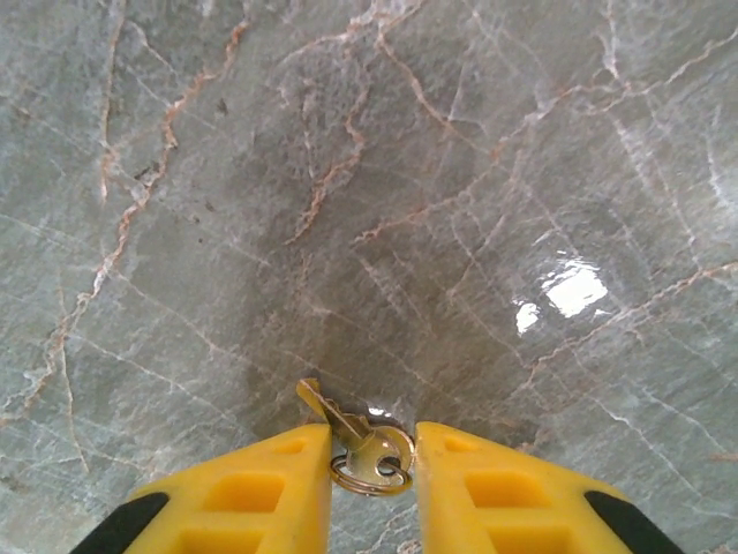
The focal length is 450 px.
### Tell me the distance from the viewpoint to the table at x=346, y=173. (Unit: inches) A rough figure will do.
3

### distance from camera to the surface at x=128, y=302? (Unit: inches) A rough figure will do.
3

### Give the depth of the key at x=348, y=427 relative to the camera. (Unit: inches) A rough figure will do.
4

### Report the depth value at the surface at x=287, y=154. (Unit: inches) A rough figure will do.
3

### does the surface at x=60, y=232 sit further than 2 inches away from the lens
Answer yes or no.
Yes

